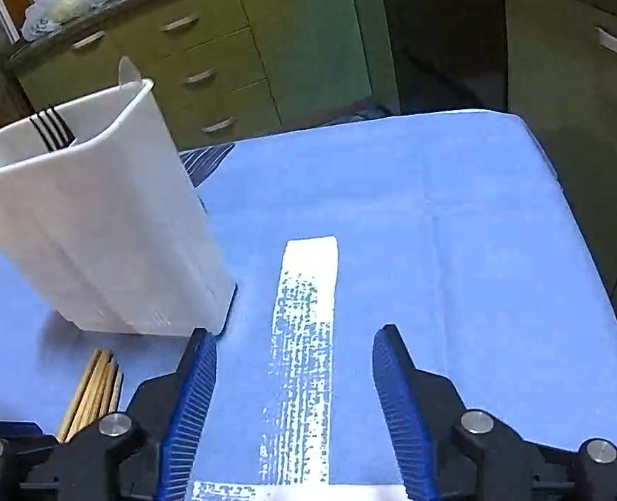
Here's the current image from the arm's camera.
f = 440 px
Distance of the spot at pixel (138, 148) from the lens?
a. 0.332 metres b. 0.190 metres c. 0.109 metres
b. 0.190 metres
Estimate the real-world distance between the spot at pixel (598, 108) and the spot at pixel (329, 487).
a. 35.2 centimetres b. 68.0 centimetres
b. 68.0 centimetres
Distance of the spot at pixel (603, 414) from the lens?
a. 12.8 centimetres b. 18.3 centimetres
b. 18.3 centimetres
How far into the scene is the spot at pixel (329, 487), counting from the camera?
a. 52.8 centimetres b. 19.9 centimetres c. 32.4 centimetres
b. 19.9 centimetres
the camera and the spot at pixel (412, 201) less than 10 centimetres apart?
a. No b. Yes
a. No
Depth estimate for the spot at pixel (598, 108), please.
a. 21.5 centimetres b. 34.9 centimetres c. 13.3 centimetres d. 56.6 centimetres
d. 56.6 centimetres
